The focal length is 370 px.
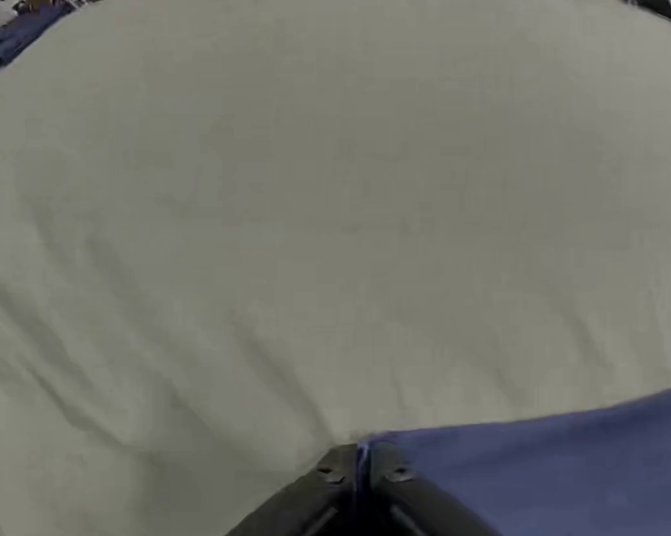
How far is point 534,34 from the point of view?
32.4 centimetres

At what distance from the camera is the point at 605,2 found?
495mm

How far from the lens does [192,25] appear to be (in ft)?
1.14

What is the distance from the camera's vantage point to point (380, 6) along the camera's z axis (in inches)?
13.95

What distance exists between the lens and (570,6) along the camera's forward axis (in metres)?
0.43

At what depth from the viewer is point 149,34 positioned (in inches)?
13.71

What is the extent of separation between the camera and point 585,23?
0.38m

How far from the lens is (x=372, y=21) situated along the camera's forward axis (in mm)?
322

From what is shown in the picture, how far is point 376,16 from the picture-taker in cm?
33.2

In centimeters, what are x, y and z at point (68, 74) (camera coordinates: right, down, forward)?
(-30.7, -22.4, 31.5)
